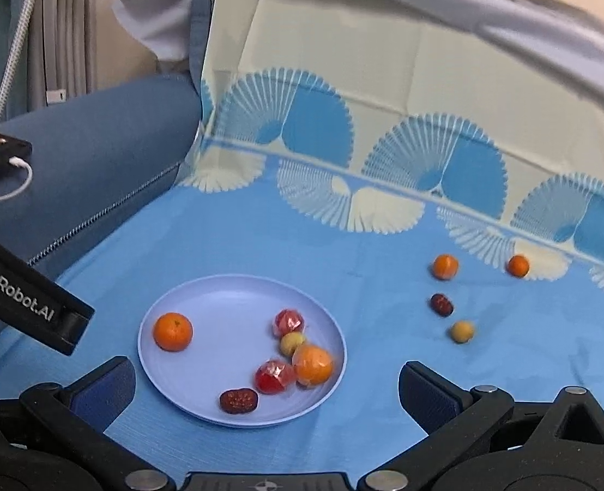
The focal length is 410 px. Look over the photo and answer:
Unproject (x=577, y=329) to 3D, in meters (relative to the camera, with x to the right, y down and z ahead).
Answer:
(0.404, 0.115, 0.487)

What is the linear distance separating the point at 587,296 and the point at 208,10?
2.833 feet

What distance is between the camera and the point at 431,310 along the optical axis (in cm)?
49.2

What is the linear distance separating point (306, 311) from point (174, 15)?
2.181ft

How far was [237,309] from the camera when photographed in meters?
0.432

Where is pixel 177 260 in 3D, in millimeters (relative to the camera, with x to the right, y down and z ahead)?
(-157, 18, 500)

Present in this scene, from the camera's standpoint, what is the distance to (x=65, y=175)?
41.7 cm

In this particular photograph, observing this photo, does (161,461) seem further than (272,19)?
No

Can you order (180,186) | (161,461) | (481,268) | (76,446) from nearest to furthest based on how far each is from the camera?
1. (76,446)
2. (161,461)
3. (481,268)
4. (180,186)

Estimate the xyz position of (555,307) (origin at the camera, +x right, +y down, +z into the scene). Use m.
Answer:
(0.384, 0.087, 0.526)

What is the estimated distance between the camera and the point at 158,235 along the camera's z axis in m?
0.536

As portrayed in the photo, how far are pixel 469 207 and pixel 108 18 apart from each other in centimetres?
102.5

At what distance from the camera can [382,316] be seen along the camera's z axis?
47.2 cm

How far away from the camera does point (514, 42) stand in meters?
0.589

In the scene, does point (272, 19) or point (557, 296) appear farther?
point (272, 19)

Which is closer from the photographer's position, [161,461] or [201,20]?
[161,461]

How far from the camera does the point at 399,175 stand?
723 millimetres

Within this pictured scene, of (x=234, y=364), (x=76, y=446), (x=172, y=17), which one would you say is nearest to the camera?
(x=76, y=446)

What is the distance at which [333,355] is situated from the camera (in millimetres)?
383

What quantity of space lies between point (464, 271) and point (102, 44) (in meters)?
1.078

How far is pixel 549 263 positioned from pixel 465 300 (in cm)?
25.3

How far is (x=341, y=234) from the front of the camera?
616 mm

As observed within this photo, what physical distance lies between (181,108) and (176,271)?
34.3 cm
